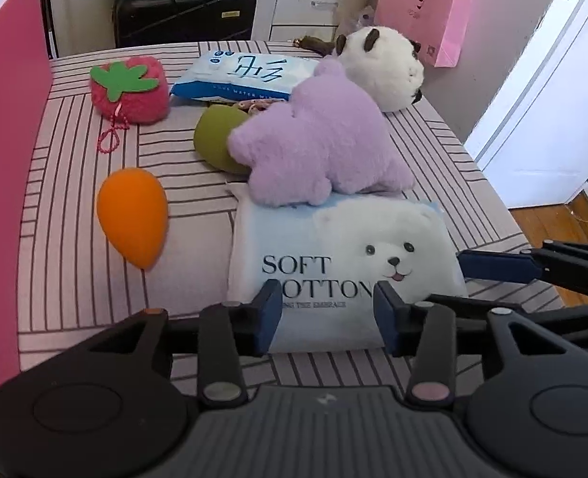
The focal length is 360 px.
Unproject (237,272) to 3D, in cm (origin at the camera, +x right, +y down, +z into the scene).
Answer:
(-2.6, 1.6, 16.5)

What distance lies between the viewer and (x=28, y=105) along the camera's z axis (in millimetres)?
181

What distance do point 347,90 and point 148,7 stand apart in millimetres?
670

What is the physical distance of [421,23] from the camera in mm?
723

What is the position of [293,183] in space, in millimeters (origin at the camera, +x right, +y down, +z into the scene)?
(0, -29, 180)

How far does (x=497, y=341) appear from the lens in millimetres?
74

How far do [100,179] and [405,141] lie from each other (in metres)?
0.231

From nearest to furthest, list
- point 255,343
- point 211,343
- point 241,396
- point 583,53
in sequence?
point 241,396, point 211,343, point 255,343, point 583,53

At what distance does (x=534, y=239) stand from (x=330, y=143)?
1288 mm

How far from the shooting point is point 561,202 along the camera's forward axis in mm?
1259

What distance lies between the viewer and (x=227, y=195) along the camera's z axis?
209mm

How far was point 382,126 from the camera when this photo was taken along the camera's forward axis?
0.207 meters

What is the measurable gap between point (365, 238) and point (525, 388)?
0.446 ft

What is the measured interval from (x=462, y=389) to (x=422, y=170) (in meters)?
0.165

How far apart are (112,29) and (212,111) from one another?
0.901 meters

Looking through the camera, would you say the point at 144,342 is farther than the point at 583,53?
No

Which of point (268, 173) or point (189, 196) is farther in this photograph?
point (189, 196)

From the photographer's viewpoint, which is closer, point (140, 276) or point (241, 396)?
point (241, 396)

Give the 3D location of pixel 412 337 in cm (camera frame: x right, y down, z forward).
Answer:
(3.6, 3.1, 10.3)

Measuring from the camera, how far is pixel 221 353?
77mm

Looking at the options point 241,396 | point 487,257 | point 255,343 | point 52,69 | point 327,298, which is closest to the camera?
point 241,396

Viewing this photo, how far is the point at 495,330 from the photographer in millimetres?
79

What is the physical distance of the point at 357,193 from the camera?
20.3 centimetres
